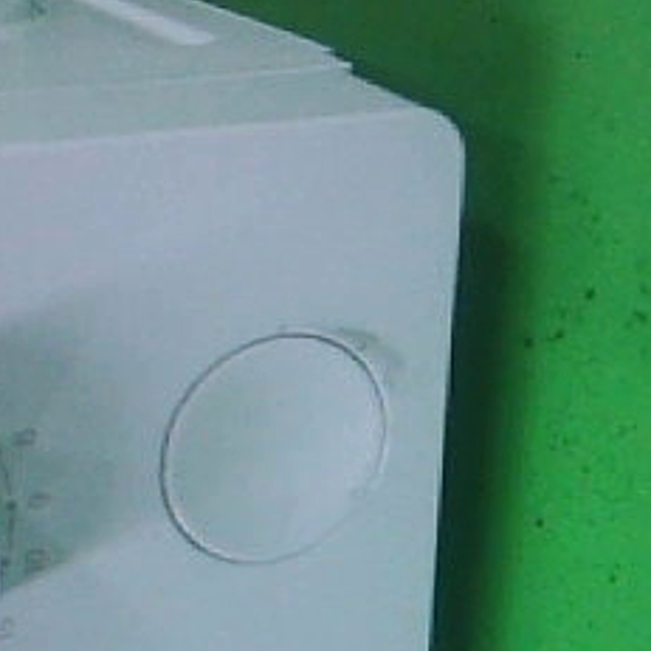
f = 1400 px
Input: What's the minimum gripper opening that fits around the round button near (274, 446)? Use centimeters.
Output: Approximately 3.5 centimeters.
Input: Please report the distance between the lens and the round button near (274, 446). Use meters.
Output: The depth is 0.196 meters.
